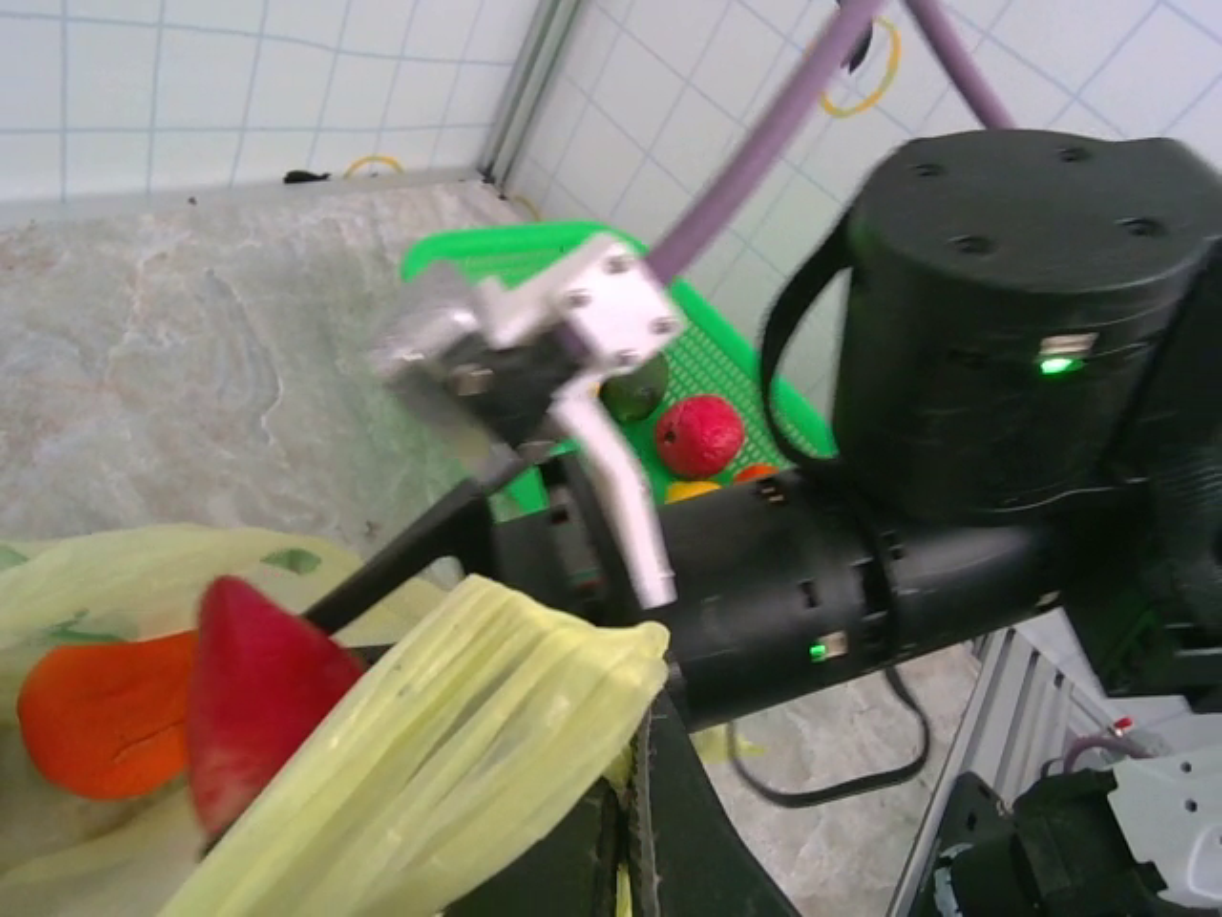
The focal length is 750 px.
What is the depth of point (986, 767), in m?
0.586
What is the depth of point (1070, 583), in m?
0.184
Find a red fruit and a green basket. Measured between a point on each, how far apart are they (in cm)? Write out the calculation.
Red fruit: at (697, 434), depth ≈ 59.4 cm
Green basket: at (711, 358), depth ≈ 64.6 cm
Offset in the image plane ≈ 7.0 cm
Depth offset = 64.6 - 59.4 = 5.2 cm
Distance = √(offset in the image plane² + depth offset²) = √(7.0² + 5.2²) = 8.7 cm
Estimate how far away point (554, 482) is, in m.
0.184
